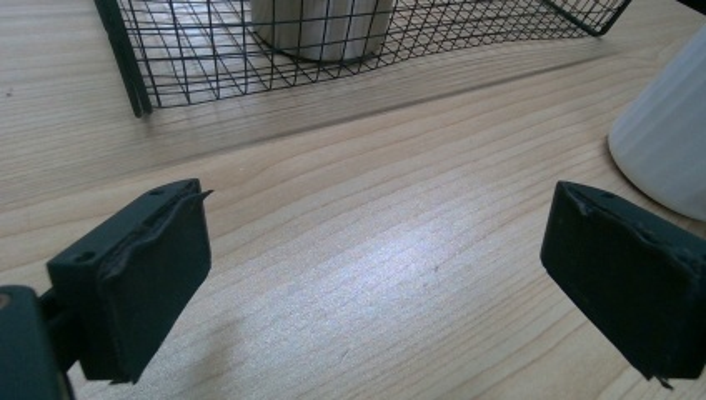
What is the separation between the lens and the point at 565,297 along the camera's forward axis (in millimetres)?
146

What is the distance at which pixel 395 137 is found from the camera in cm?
18.7

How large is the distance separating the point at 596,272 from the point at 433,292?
7.5cm

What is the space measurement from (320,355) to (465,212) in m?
0.090

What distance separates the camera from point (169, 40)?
20.2 cm

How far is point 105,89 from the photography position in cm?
17.3

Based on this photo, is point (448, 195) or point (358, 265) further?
point (448, 195)

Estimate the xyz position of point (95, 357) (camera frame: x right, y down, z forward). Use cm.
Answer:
(-4.3, 2.7, 6.0)

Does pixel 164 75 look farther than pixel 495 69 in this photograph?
No

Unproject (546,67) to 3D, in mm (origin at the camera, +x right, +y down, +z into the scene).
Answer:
(144, -97, 263)

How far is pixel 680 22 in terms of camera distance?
1.223ft

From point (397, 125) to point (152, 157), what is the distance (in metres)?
0.119

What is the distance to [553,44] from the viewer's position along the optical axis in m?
0.289

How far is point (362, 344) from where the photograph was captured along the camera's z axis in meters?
0.121

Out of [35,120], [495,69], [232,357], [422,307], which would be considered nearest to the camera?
[232,357]

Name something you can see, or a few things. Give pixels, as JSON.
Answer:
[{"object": "basket", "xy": [167, 67]}]

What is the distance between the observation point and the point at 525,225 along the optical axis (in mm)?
166

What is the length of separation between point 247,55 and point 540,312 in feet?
0.644
